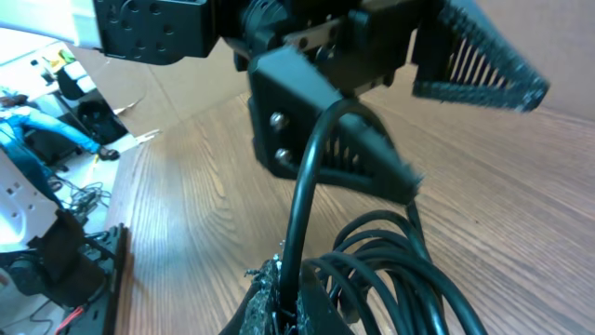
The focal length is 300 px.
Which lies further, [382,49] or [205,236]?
[205,236]

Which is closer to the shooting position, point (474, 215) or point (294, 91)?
point (294, 91)

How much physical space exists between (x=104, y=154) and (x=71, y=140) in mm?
398

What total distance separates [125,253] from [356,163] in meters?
0.55

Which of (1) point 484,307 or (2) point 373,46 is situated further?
(1) point 484,307

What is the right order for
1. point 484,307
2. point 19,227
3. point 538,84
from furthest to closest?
point 19,227 > point 484,307 > point 538,84

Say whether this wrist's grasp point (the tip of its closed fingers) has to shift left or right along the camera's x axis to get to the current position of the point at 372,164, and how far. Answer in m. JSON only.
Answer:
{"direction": "right", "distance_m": 0.029}

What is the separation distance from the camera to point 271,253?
1.433 ft

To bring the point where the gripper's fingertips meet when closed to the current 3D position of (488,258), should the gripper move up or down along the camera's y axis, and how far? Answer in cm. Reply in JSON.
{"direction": "down", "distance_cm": 6.9}

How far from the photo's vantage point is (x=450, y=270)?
1.115 ft

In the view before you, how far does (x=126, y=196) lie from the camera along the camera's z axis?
2.269ft

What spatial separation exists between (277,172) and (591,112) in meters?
0.53

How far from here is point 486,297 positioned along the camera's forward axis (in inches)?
12.13

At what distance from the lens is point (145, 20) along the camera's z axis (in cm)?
20.2

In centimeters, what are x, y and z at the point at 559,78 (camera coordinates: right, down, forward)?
(40.2, -13.3, 45.5)

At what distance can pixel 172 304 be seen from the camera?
423 mm

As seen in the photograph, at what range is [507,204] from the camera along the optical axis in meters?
0.38

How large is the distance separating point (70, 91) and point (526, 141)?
12.122 feet

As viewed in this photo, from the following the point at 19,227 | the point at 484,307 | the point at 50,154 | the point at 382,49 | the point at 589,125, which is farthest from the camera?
the point at 50,154

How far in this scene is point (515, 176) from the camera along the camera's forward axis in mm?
409

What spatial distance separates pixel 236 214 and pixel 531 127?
0.50 m

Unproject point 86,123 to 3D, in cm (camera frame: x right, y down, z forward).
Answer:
(-227.9, -46.7, 327.7)

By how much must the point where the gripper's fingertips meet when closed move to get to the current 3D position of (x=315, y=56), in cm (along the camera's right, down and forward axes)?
(1.1, -9.4, 6.8)

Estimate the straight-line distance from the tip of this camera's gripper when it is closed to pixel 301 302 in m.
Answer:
0.03

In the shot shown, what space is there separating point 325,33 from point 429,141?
41.6 cm

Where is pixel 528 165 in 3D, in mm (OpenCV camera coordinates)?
(325, -1, 416)

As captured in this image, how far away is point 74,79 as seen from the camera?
9.675 feet
